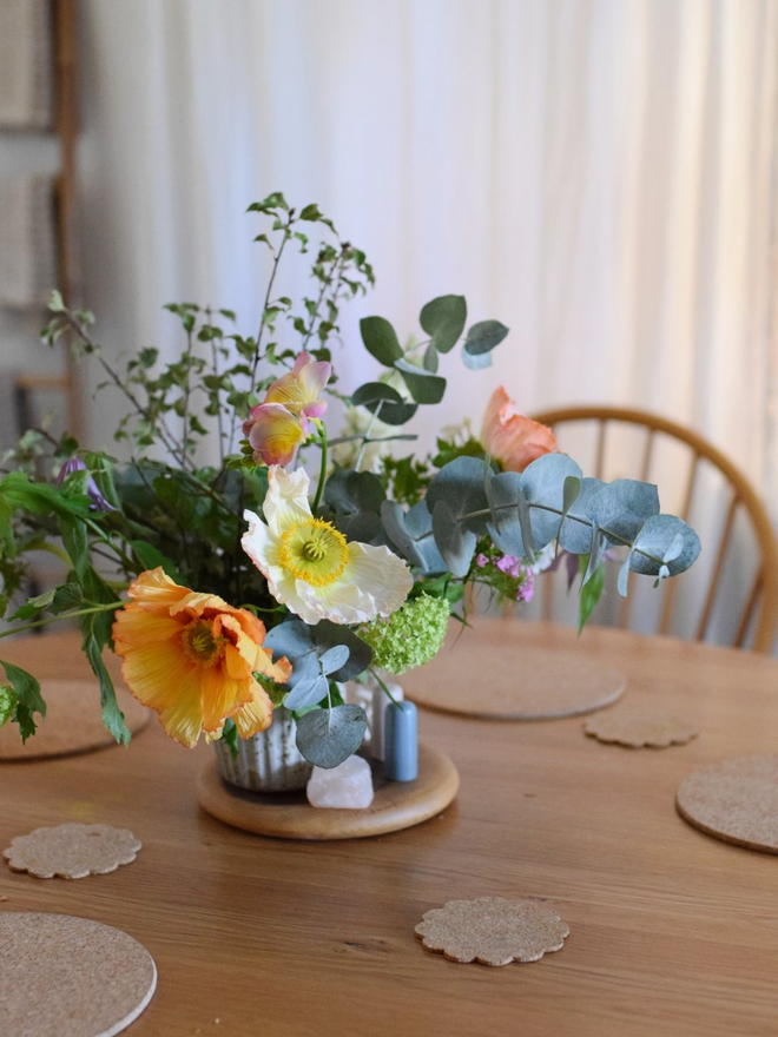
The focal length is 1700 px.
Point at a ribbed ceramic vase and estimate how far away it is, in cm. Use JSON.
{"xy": [265, 759], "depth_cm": 134.4}
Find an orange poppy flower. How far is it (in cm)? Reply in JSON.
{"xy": [193, 660], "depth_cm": 113.6}
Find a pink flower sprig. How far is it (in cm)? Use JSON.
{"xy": [288, 413], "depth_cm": 114.2}
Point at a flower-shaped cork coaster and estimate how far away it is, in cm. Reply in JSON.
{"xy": [492, 931], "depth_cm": 116.6}
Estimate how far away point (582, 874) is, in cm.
125.1
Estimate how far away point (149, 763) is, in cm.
148.6
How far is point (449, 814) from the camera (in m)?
1.355
